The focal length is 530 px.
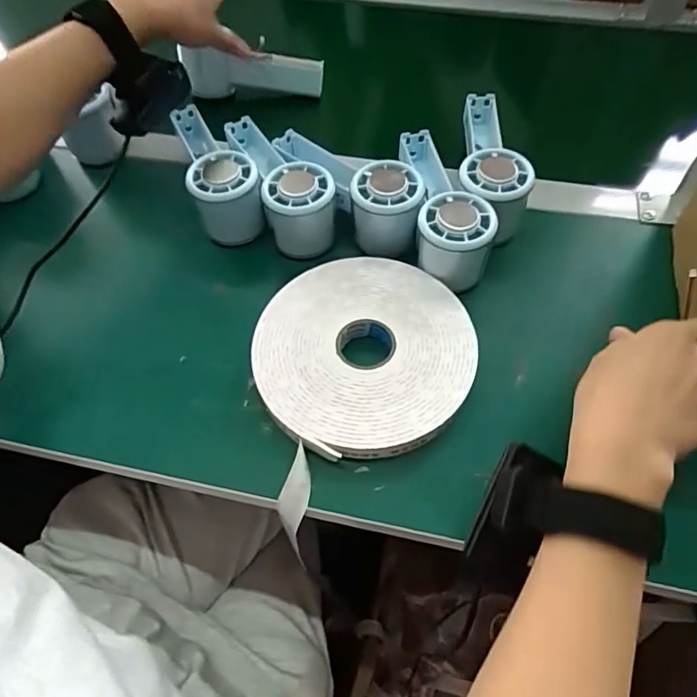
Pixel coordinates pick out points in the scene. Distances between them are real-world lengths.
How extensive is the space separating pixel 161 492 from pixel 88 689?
0.969 feet

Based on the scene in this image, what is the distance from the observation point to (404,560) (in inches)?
30.13

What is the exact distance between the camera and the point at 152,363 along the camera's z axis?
403mm

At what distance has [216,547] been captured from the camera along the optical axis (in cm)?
51.4

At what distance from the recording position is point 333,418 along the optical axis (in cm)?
35.0

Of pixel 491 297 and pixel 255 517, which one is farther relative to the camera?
pixel 255 517

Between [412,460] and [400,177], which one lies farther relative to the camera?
[400,177]

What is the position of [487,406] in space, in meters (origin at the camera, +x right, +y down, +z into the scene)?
(0.098, 0.041, 0.373)

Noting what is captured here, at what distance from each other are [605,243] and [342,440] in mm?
287

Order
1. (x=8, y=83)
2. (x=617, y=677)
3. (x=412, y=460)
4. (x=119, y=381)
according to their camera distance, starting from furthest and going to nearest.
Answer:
1. (x=8, y=83)
2. (x=119, y=381)
3. (x=412, y=460)
4. (x=617, y=677)

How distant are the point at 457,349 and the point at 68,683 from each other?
28.5cm

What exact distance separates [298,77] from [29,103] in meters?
0.26

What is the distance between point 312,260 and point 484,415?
188 mm

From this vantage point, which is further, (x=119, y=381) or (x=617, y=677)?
(x=119, y=381)

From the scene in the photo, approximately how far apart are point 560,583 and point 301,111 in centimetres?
53.1

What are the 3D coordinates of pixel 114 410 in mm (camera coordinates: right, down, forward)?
(-171, 45, 385)

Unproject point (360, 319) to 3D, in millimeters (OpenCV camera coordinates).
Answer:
(9, -21, 390)

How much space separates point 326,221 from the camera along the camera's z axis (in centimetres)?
42.9

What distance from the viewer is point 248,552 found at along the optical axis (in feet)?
1.70

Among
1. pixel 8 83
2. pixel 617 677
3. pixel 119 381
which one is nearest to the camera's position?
pixel 617 677

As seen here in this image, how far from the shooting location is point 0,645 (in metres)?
0.22

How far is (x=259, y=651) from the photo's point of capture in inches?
18.01

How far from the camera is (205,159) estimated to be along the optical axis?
43.5 centimetres
